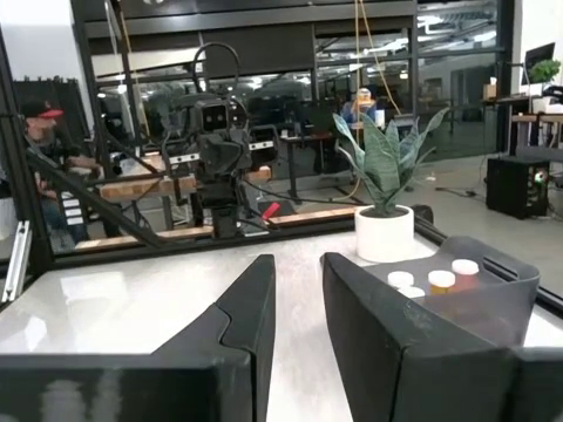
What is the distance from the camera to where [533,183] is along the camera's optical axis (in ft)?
11.111

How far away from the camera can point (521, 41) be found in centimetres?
400.6

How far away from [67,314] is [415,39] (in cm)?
451.0

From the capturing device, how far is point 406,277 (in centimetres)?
42.1

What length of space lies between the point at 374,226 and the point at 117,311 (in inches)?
16.20

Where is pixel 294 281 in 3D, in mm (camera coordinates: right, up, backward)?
(20, -110, -588)

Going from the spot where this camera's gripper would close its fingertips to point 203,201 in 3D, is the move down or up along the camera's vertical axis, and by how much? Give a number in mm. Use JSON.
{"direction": "up", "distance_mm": 38}

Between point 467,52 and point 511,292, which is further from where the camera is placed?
point 467,52

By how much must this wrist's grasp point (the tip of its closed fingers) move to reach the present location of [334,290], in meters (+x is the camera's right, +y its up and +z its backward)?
(0.005, 0.000, 0.020)

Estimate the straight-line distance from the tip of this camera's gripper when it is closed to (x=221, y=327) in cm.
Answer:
4.8

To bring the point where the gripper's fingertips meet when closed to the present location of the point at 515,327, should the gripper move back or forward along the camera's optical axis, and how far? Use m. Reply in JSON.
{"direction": "forward", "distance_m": 0.261}

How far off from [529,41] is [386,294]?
16.136 ft

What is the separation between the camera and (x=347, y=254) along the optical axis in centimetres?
67.1

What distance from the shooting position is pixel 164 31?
358.6 centimetres

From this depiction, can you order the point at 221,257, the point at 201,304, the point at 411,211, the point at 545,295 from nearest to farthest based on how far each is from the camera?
the point at 545,295, the point at 201,304, the point at 411,211, the point at 221,257

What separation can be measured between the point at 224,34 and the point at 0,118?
11.213ft

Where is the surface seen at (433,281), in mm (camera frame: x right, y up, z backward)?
(164, -77, -414)

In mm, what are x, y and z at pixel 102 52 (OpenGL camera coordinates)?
(-1649, 1464, -3437)

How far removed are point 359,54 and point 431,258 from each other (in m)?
4.039

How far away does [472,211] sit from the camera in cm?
374.2

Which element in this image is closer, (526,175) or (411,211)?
(411,211)

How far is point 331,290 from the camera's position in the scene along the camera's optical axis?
0.305ft

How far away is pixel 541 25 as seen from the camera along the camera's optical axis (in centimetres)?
378.5

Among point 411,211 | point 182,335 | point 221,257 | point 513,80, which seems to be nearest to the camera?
point 182,335

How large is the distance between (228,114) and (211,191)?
18.6 centimetres

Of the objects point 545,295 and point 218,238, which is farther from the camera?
point 218,238

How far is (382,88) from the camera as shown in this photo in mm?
4193
